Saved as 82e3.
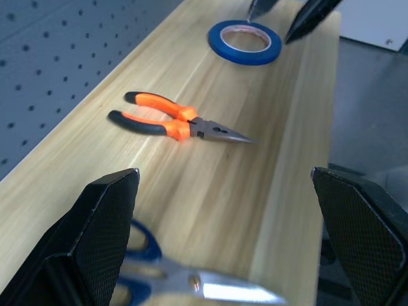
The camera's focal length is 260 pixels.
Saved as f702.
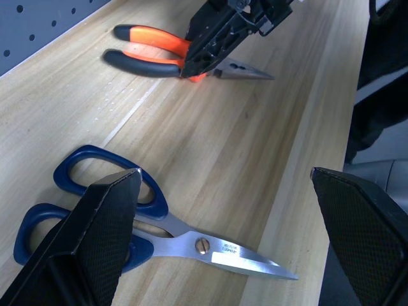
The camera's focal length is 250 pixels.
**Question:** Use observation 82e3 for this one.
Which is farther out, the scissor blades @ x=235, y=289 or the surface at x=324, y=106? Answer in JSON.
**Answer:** {"value": "surface at x=324, y=106"}

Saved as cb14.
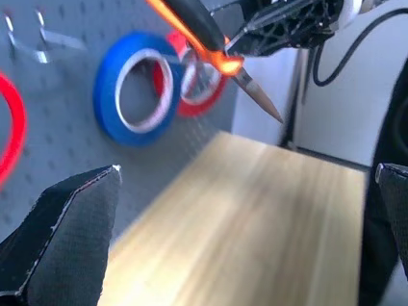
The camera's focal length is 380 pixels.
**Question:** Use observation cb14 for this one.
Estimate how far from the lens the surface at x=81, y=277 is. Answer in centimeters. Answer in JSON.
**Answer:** {"value_cm": 7.8}

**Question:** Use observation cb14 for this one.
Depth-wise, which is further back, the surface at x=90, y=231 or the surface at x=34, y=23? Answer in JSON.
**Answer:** {"value": "surface at x=34, y=23"}

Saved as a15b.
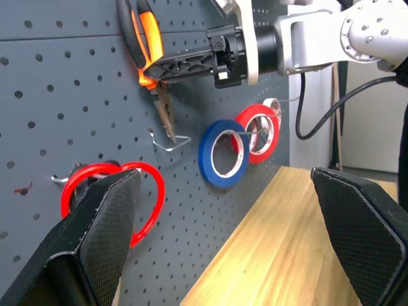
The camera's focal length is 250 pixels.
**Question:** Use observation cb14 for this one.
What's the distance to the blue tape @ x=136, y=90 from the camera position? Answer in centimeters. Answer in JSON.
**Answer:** {"value_cm": 40.7}

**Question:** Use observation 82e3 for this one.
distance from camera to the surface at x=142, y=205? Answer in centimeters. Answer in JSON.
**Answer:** {"value_cm": 22.8}

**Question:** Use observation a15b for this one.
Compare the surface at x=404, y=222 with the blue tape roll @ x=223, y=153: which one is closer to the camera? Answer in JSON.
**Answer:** {"value": "surface at x=404, y=222"}

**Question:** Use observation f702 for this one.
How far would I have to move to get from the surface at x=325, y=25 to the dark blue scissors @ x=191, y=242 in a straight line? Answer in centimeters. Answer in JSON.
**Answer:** {"value_cm": 35.2}

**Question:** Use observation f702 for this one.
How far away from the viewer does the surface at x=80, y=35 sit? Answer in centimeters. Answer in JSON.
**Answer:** {"value_cm": 23.3}

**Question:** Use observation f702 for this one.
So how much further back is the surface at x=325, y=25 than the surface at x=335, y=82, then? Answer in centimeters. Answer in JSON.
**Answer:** {"value_cm": 5.6}

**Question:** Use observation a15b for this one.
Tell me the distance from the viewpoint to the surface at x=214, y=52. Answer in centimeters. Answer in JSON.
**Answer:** {"value_cm": 24.3}

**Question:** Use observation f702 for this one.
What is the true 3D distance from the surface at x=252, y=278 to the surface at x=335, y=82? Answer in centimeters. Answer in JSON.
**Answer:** {"value_cm": 24.2}

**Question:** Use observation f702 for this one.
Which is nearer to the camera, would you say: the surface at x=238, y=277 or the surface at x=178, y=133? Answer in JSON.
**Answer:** {"value": "surface at x=238, y=277"}

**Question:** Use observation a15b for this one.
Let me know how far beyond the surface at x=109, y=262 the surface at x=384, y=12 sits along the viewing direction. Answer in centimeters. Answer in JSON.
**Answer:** {"value_cm": 14.5}

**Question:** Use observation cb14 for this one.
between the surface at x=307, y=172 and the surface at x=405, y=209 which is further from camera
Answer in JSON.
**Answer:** {"value": "surface at x=307, y=172"}

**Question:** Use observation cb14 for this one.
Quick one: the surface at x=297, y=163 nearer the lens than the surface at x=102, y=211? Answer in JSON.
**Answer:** {"value": false}

